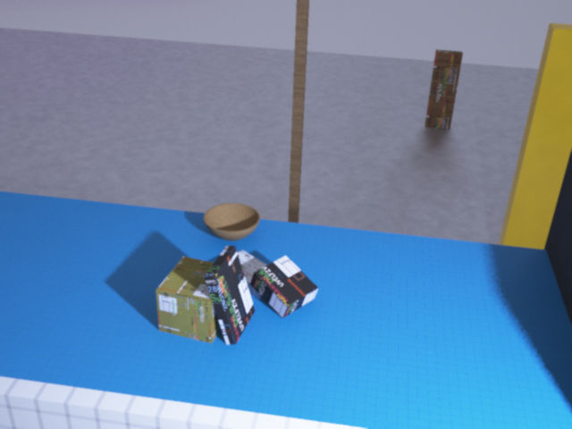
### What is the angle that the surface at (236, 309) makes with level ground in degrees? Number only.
74

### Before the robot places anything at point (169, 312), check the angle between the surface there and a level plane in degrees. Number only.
90

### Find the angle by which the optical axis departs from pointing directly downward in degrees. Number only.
60

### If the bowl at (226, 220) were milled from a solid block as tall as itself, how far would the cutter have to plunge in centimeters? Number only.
3.5

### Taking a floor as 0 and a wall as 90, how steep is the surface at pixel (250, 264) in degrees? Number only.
0

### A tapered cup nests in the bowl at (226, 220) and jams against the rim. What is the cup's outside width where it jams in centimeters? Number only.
10.3

